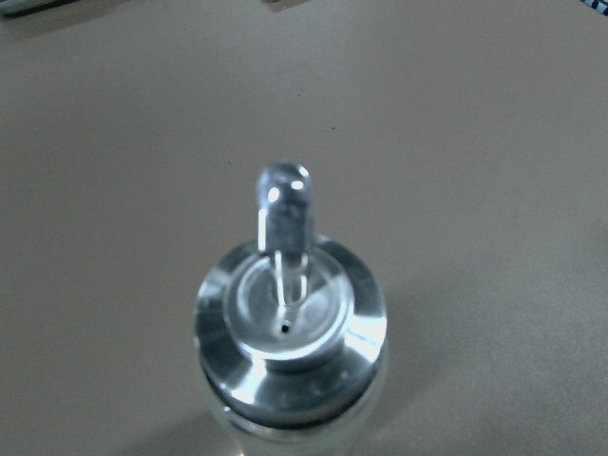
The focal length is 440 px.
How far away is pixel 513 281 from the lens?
29.9 centimetres

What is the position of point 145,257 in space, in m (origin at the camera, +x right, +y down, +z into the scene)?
(-0.114, 0.022, 0.313)

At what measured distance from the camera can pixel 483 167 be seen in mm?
356

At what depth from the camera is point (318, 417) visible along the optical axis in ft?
0.36

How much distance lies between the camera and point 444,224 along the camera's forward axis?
32.5 cm

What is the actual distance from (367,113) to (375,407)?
248mm

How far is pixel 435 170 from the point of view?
1.164 ft

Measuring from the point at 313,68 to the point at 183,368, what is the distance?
0.985ft

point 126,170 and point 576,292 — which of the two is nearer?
point 576,292

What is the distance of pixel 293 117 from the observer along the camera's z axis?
0.39 m

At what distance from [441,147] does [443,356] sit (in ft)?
0.58

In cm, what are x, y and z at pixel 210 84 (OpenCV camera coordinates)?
(-9.0, -13.6, 41.8)

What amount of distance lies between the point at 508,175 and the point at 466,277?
10.5 cm

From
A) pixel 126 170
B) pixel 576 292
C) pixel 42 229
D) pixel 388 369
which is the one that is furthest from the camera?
pixel 126 170

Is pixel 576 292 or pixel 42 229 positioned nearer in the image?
pixel 576 292

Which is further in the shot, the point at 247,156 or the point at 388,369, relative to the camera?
the point at 247,156

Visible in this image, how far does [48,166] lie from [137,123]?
3.17 inches

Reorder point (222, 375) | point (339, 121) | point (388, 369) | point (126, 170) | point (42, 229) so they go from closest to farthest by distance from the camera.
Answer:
point (222, 375) < point (388, 369) < point (42, 229) < point (126, 170) < point (339, 121)

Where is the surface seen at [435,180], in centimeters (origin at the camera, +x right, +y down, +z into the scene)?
(10.4, -3.7, 34.9)

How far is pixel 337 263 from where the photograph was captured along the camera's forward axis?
0.12 m

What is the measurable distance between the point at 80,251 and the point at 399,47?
35.0cm

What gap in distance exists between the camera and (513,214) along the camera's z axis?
33.0 cm

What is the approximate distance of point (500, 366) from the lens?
267 mm
